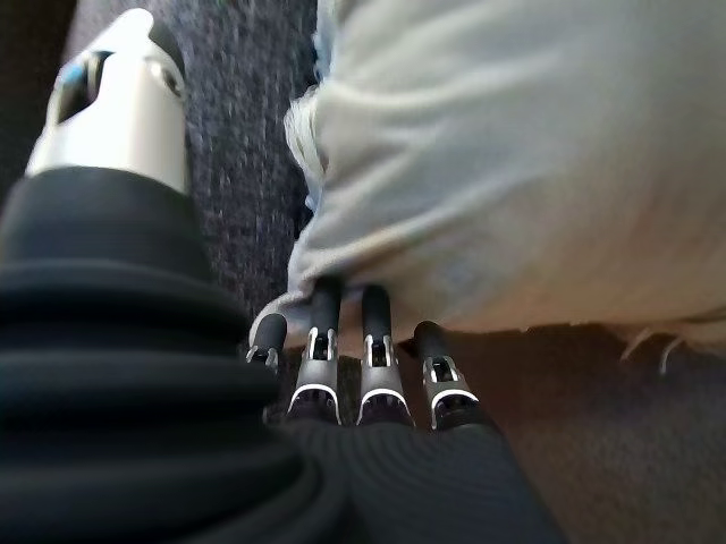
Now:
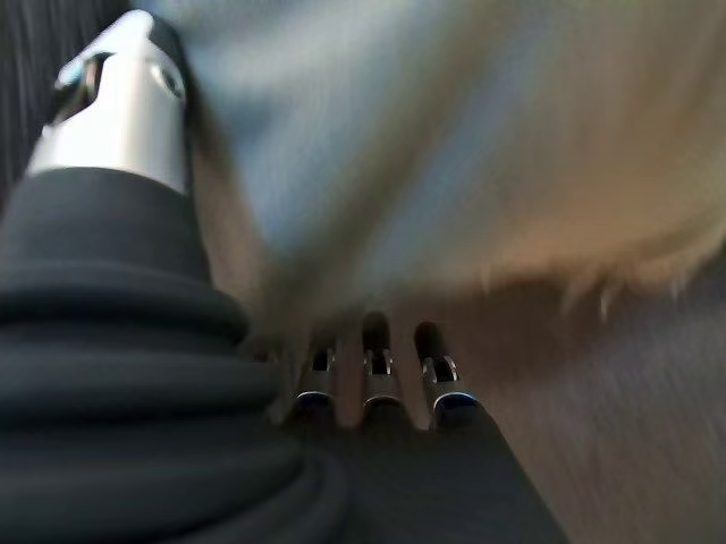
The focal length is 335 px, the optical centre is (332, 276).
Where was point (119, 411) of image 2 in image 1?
on the gripper
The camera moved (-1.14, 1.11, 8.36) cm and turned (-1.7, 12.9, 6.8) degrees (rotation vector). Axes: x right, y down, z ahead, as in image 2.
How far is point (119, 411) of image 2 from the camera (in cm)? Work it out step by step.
In image 1: it moves with the camera, so can't triangulate
Depth ≈ 4.4 cm
